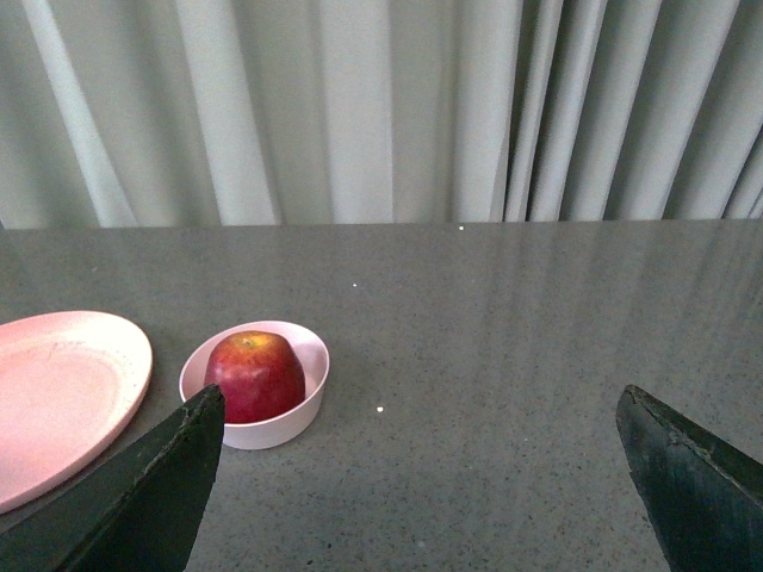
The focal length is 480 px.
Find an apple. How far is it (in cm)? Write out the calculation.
Position in the image: (255, 368)
Opposite edges: (232, 334), (273, 416)
Apparent size = √((273 − 232)² + (416 − 334)²) = 92 px
Real size ≈ 7.3 cm
Distance from the camera = focal length × real size / apparent size = 480 × 7.3 / 92 = 38.1 cm
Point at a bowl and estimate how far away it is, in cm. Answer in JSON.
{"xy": [266, 434], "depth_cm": 35.4}
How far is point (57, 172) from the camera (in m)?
0.72
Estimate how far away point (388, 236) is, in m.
0.71
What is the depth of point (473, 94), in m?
0.62
